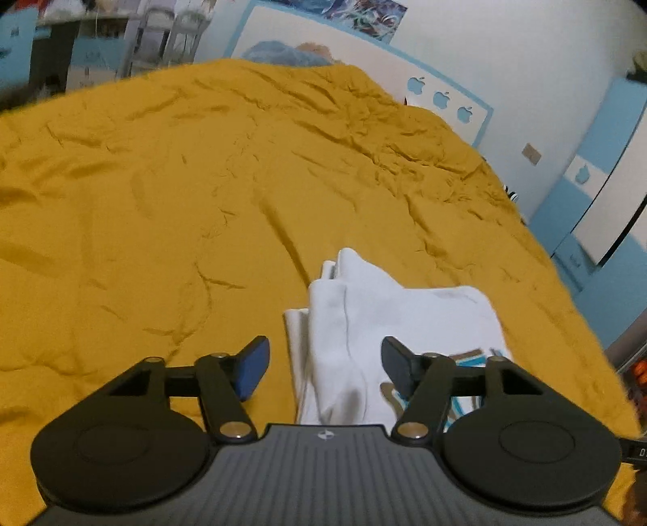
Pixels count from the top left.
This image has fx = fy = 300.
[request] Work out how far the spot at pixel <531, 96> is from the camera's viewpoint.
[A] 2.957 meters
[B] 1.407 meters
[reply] [B] 1.407 meters
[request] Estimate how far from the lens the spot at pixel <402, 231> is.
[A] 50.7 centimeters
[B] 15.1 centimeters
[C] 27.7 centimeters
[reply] [A] 50.7 centimeters
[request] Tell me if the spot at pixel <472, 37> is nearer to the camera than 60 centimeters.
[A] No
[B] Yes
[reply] [A] No
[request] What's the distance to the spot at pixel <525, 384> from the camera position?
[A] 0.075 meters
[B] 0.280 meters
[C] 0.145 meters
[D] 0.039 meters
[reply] [A] 0.075 meters
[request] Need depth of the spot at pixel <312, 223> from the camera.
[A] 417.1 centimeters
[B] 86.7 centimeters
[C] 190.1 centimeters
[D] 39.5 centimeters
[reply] [D] 39.5 centimeters
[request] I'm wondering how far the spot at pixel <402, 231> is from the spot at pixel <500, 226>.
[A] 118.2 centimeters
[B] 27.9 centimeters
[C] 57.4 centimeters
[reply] [C] 57.4 centimeters
